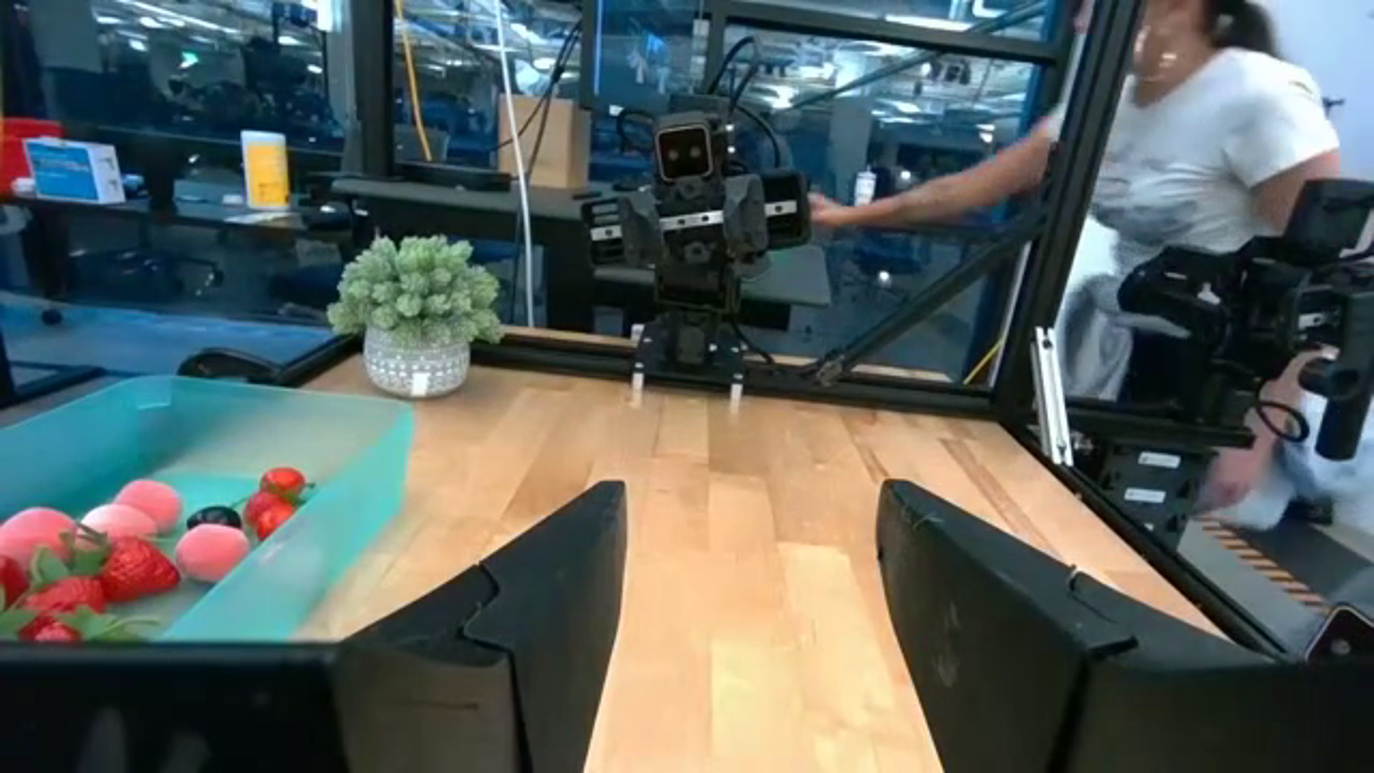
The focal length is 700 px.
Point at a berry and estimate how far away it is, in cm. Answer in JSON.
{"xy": [140, 572], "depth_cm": 34.3}
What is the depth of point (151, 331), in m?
3.346
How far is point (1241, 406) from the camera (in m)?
0.759
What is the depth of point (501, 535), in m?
0.448
